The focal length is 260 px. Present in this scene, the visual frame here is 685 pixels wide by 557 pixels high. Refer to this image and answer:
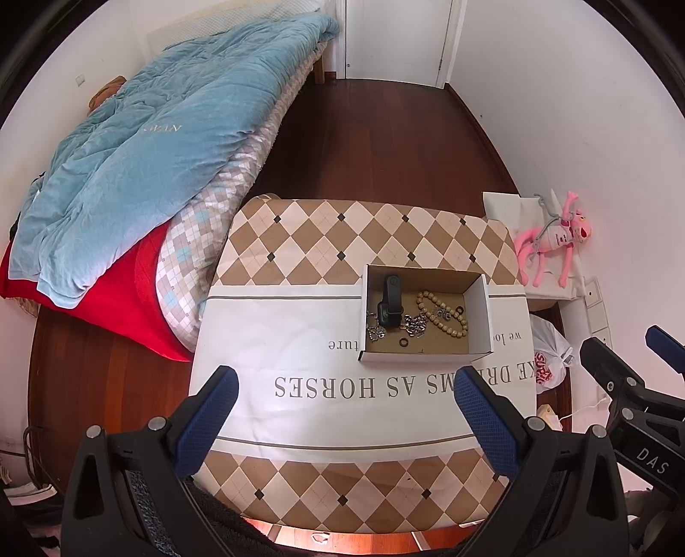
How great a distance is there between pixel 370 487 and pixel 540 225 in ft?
3.36

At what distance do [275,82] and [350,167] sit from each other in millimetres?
645

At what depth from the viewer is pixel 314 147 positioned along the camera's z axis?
125.7 cm

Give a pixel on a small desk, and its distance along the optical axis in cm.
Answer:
[300, 334], 38.8 cm

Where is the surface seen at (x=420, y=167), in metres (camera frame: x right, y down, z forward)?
(0.388, -0.631, 1.203)

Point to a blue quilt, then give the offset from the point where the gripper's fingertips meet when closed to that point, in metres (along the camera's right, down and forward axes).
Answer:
(154, 154), offset (-0.360, -0.293, 0.221)

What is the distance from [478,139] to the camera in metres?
1.36

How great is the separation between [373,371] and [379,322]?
0.241 feet

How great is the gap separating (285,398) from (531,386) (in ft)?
1.33

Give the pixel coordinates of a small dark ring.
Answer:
[403, 342]

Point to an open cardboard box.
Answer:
(425,315)

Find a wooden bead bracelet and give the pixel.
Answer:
[445,315]

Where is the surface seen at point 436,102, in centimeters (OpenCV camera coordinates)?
(71.2, -146.5, 156.9)

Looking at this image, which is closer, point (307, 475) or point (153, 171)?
point (307, 475)

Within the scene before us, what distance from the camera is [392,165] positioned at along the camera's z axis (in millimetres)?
1201

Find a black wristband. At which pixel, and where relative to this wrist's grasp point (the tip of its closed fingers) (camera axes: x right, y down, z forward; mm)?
(391, 307), offset (64, -12, 224)

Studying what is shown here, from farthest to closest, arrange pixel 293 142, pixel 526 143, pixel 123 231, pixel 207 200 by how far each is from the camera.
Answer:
1. pixel 293 142
2. pixel 526 143
3. pixel 207 200
4. pixel 123 231

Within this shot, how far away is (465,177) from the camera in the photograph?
119.2 centimetres

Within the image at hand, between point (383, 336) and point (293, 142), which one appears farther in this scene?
point (293, 142)

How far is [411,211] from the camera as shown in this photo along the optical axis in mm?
487

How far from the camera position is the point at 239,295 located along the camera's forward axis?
412 mm

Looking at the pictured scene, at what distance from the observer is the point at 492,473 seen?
0.955 feet

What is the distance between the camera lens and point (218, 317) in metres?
0.40
